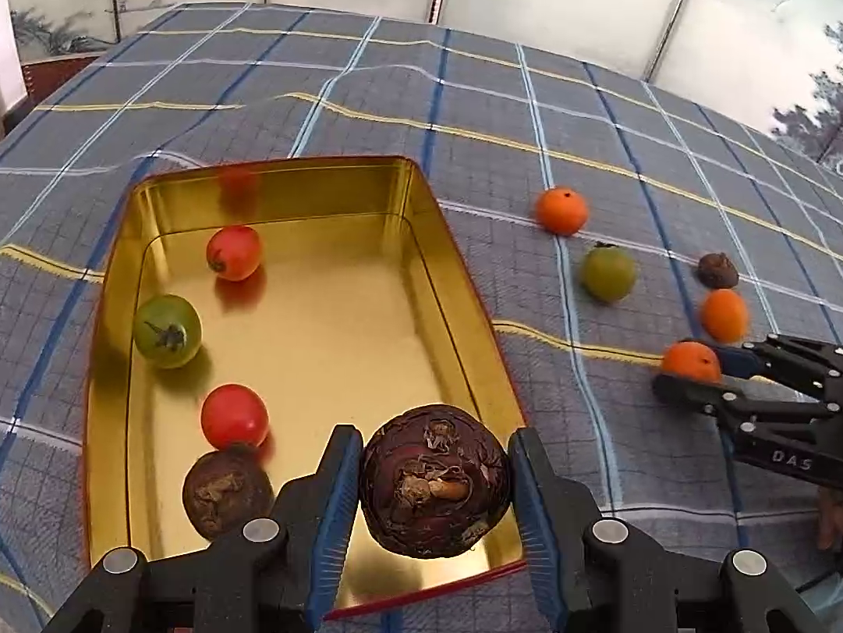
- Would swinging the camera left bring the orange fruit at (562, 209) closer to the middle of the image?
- No.
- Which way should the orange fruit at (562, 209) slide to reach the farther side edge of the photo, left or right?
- Left.
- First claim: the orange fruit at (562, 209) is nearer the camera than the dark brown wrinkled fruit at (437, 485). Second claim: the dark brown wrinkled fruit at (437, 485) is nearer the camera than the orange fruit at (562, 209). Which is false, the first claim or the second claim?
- The first claim.
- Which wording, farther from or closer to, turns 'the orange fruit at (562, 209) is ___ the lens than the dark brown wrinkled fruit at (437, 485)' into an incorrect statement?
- Closer to.
